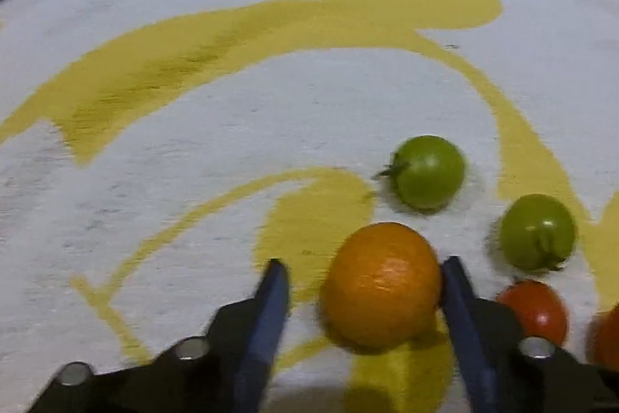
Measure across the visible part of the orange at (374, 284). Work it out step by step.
Real span ≈ 3.4 cm
Opposite edges: (329, 265), (437, 311)
Span in pixels = √((437 - 329)² + (311 - 265)²) = 117 px
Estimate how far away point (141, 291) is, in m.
0.127
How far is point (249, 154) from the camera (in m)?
0.173
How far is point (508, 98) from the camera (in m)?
0.209
